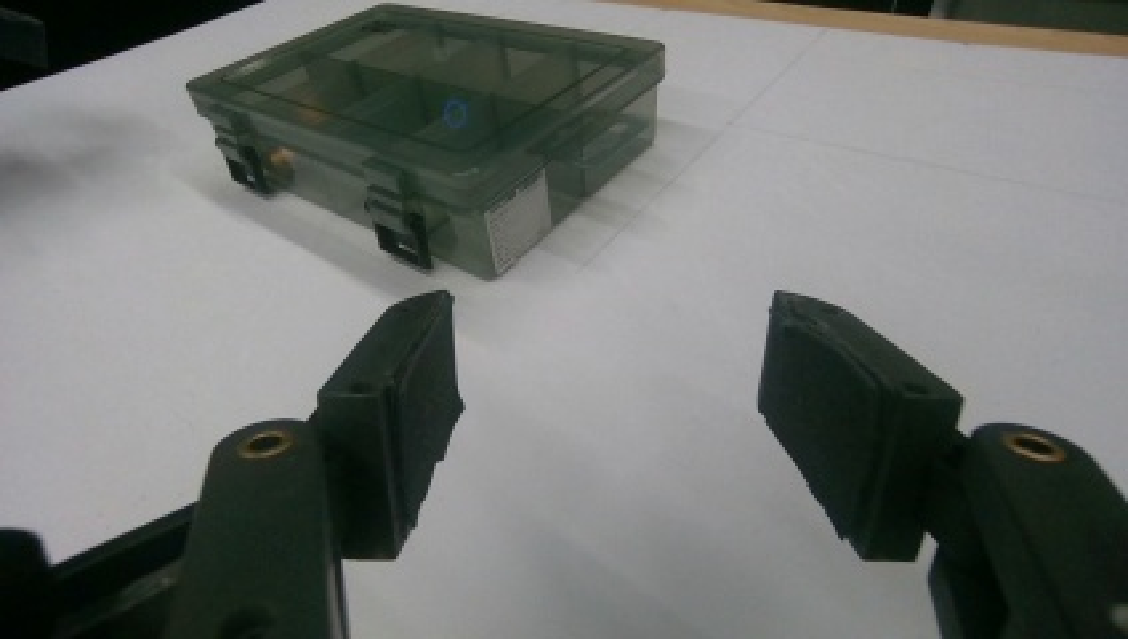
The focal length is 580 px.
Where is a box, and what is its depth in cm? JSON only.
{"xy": [533, 123], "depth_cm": 21.5}
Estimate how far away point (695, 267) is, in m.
0.219
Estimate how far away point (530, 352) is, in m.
0.195
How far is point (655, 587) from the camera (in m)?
0.137
